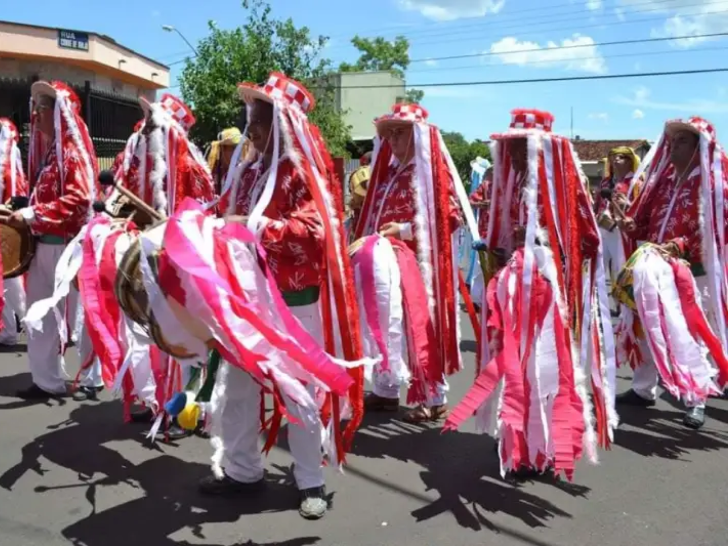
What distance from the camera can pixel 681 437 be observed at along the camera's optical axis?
4801 millimetres

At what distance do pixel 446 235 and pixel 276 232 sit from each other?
73.4 inches

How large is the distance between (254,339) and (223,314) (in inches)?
6.2

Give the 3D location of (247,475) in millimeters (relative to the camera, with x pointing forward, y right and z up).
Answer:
(3709, -569, -992)

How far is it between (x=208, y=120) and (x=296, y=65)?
8.94 ft

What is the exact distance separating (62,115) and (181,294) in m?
2.74

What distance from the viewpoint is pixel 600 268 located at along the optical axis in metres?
4.27

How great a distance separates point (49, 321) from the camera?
512cm

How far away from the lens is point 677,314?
16.0 ft

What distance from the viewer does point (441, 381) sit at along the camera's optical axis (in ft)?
16.0

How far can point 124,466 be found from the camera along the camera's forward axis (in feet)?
13.4

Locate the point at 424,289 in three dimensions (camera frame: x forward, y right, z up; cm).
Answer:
(484, 39, -10)

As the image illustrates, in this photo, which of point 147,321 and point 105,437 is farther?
point 105,437

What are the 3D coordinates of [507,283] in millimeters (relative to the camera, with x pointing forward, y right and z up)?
(3840, 725, -53)

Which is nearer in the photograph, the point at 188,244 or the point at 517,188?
the point at 188,244

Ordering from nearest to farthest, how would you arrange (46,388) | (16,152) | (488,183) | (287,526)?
(287,526)
(46,388)
(16,152)
(488,183)

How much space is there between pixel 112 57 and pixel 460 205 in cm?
2182

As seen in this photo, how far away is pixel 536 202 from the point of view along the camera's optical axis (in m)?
3.85

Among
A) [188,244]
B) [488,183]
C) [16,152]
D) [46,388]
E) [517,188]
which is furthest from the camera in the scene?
[488,183]

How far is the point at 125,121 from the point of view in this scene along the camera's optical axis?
1576cm

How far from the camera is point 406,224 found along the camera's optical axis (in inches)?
191

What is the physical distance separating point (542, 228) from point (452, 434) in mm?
1571

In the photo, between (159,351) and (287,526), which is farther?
(159,351)
